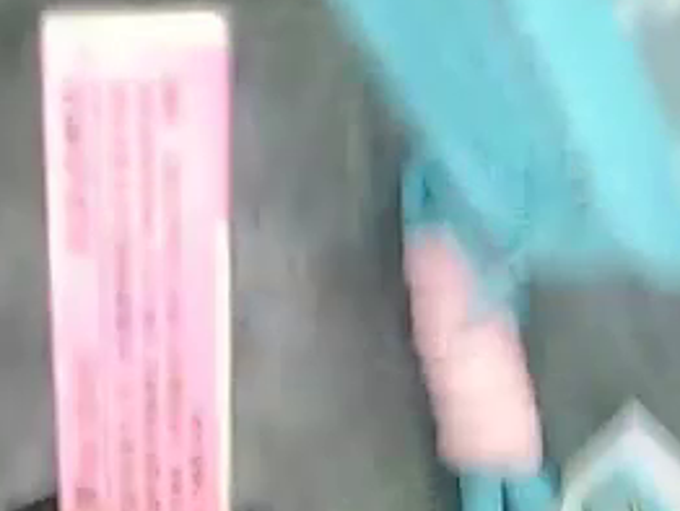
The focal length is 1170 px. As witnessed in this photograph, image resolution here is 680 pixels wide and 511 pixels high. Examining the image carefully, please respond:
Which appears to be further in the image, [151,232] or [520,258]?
[520,258]

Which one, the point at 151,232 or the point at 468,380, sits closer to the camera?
the point at 151,232

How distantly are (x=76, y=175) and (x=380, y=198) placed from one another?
0.09m

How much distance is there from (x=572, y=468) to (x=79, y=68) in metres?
0.13

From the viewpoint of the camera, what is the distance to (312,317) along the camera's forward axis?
17.9 cm

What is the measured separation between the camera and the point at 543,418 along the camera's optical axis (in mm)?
188

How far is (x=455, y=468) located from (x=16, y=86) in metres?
0.09

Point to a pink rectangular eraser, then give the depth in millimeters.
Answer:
(138, 294), 96 millimeters

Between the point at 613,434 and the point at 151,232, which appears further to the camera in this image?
the point at 613,434

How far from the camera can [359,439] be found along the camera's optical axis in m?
0.18

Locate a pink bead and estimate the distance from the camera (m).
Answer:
(481, 372), 0.183 m

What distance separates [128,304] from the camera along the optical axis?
0.10 m

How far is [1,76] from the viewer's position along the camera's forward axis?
0.541 ft

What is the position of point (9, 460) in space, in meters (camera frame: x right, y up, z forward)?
(-0.051, -0.032, 0.175)

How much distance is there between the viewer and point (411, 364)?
7.20 inches

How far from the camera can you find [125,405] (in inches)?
3.92

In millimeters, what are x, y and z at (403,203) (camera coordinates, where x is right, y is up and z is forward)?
(9, 8, 177)

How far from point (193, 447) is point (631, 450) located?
108mm

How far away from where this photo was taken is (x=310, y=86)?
0.566ft
